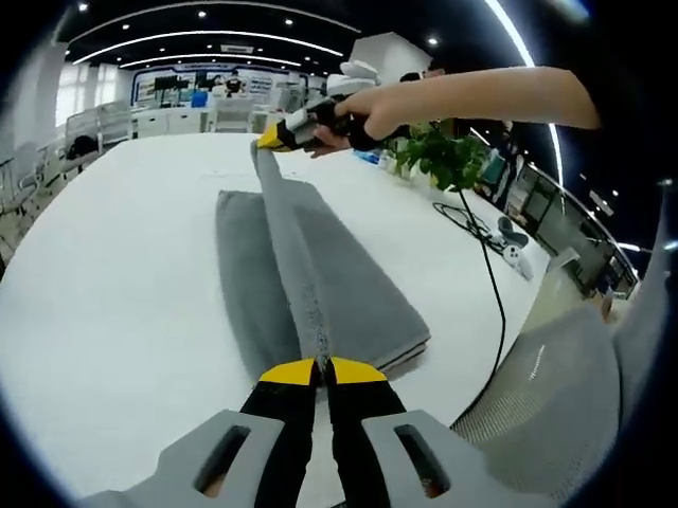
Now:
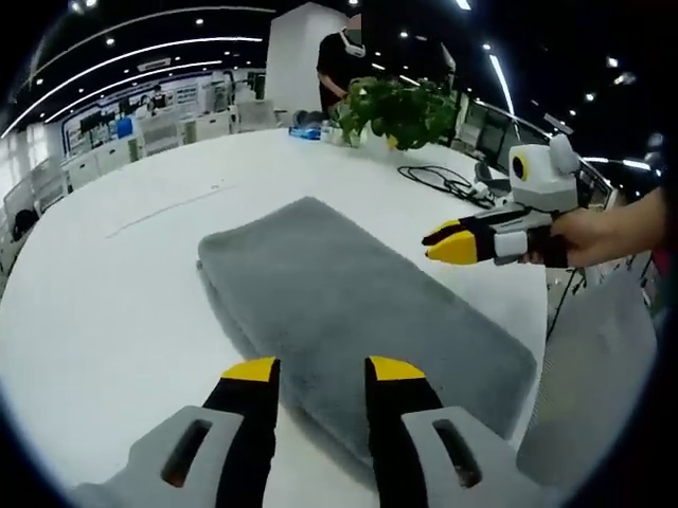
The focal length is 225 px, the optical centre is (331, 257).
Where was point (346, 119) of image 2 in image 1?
[402, 153]
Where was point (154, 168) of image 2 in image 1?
[237, 143]
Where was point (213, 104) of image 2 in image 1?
[286, 104]
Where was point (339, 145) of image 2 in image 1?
[392, 173]
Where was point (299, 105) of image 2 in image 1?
hidden
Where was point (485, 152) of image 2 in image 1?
[527, 218]
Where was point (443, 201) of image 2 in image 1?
[459, 234]
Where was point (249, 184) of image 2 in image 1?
[318, 180]
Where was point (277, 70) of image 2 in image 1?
hidden
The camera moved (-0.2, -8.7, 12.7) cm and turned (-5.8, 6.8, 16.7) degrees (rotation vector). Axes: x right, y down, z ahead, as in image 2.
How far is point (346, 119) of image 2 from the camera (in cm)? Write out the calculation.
In image 1: (402, 153)
Lens distortion: too large to triangulate
Estimated depth ≈ 59.6 cm
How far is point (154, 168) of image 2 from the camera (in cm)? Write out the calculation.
In image 1: (237, 143)
Lens distortion: too large to triangulate
Estimated depth ≈ 49.0 cm
